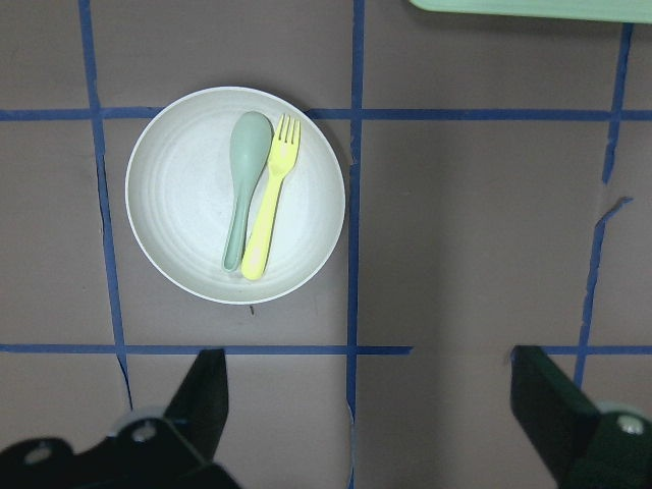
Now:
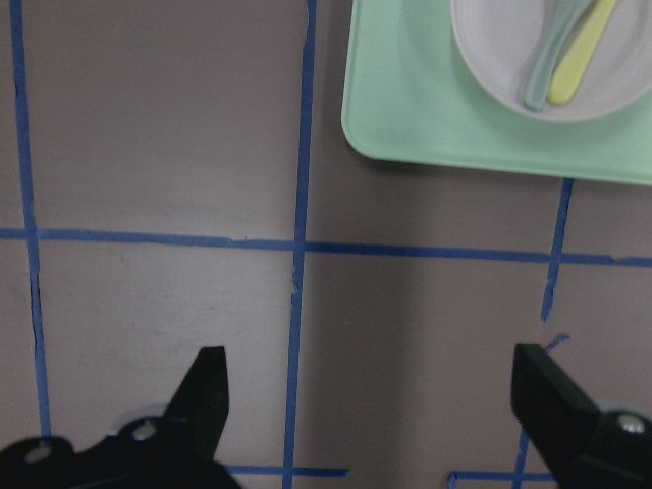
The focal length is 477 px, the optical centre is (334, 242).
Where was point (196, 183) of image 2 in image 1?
[252, 53]
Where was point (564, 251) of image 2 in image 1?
[625, 107]
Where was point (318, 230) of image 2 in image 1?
[375, 97]
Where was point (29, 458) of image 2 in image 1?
on the gripper
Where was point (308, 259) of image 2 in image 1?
[365, 127]
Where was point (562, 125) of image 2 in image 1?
out of view
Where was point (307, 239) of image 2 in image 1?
[364, 107]
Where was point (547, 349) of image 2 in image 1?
[609, 213]
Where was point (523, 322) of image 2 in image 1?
[584, 185]
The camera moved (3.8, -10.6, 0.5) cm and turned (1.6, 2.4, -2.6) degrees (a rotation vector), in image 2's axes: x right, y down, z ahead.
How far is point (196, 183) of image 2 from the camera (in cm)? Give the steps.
Match in image 1: (252, 53)
Lens distortion: small
Corrected for the turn = (252, 53) rotated by (-1.6, -2.4, 2.6) degrees = (241, 63)
Shift in y = 63 − 183 = -120 px
Pixels from centre = 63 − 242 = -179 px
Depth = (focal length × move down − pixels from centre × move ahead) ÷ shift = (477 × (-10.6) − (-179) × 0.5) ÷ (-120) = (-5056.2 − (-89.5)) ÷ (-120) = -4966.7 ÷ (-120) = 41.4 cm
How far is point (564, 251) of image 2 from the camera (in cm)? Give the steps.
Match in image 1: (625, 107)
Lens distortion: small
Corrected for the turn = (625, 107) rotated by (-1.6, -2.4, 2.6) degrees = (602, 137)
Shift in y = 137 − 251 = -114 px
Pixels from centre = 137 − 242 = -105 px
Depth = (focal length × move down − pixels from centre × move ahead) ÷ shift = (477 × (-10.6) − (-105) × 0.5) ÷ (-114) = (-5056.2 − (-52.5)) ÷ (-114) = -5003.7 ÷ (-114) = 43.9 cm
